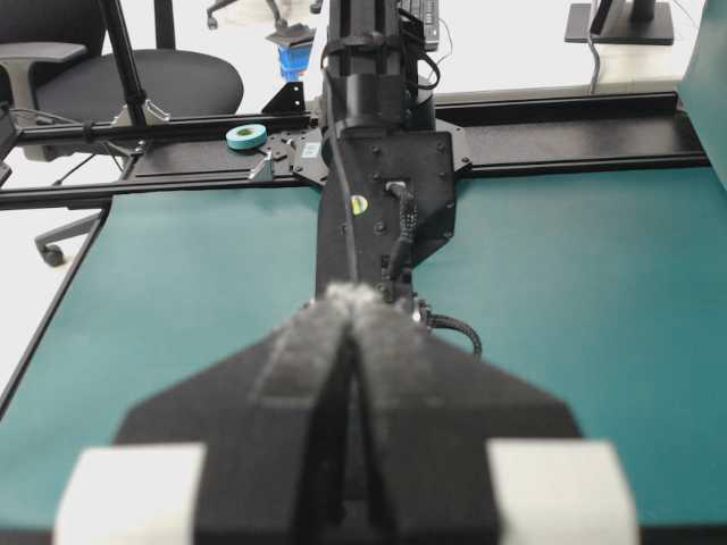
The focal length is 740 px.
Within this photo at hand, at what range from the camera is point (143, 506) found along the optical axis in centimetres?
7.2

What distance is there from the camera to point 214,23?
247.4 cm

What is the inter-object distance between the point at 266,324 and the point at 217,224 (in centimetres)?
17.4

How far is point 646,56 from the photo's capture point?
97.6cm

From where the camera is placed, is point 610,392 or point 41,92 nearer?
point 610,392

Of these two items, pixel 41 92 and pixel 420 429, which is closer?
pixel 420 429

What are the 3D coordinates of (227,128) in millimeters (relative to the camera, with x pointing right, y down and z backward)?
(-149, -175, -836)

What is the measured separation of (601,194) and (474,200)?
120 millimetres

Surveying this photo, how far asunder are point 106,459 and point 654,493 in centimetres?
40.3

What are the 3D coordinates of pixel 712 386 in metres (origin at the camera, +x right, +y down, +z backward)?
(0.230, 0.068, -0.481)

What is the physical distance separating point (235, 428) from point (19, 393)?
0.513m

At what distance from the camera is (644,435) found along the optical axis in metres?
0.451

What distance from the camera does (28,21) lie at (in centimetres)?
138.3

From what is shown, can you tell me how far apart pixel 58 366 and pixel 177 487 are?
527 mm

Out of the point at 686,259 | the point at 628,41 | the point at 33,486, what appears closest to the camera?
the point at 33,486

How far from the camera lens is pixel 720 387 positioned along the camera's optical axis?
480 mm

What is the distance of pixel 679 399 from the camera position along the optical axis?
1.557ft

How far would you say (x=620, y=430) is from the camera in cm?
45.6

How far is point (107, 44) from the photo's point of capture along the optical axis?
1.566 metres

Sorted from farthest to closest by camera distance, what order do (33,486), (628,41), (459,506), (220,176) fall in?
(628,41) → (220,176) → (33,486) → (459,506)

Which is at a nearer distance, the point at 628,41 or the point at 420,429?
the point at 420,429

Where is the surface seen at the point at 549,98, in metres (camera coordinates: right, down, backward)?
(0.210, -0.205, -0.817)

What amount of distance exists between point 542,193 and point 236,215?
0.974ft
